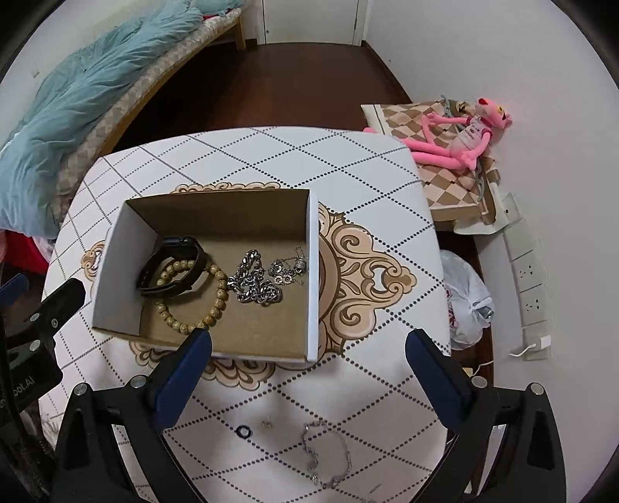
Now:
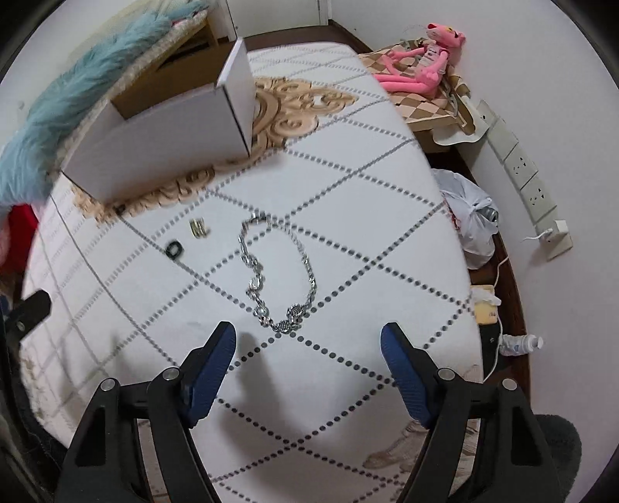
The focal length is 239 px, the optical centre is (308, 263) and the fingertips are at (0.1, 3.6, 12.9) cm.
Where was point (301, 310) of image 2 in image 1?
[341, 477]
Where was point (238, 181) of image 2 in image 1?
[299, 383]
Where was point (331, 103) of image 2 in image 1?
[391, 287]
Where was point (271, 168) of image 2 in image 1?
[329, 374]
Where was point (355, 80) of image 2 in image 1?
[417, 239]
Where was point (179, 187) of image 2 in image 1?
[237, 369]
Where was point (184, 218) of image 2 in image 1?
[248, 405]
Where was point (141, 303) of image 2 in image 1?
[216, 460]
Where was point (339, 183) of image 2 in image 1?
[382, 398]
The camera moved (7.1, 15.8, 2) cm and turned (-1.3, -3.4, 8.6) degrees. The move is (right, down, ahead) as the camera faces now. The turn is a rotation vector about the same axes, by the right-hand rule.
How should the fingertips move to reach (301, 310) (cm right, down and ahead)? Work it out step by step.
Match in image 1: (341, 477)
Lens distortion: too large to triangulate
Depth ≈ 13.0 cm
Right of the camera = (x − centre x) × depth / focal length = (301 − 308) × 13.0 / 239 = -0.4 cm
Down from the camera = (y − centre y) × depth / focal length = (310 − 263) × 13.0 / 239 = 2.6 cm
From the fingertips = (right, down, depth) − fingertips = (-0.4, 2.6, 13.0) − (0.1, 3.6, 12.9) = (-0.5, -1.0, 0.1) cm
Between the fingers? yes
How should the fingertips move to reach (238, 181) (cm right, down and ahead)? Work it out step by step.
Match in image 1: (299, 383)
Lens distortion: too large to triangulate
Depth ≈ 16.6 cm
Right of the camera ≈ -5.2 cm
Down from the camera ≈ -6.1 cm
From the fingertips = (right, down, depth) − fingertips = (-5.2, -6.1, 16.6) − (0.1, 3.6, 12.9) = (-5.3, -9.7, 3.7) cm
Between the fingers? no
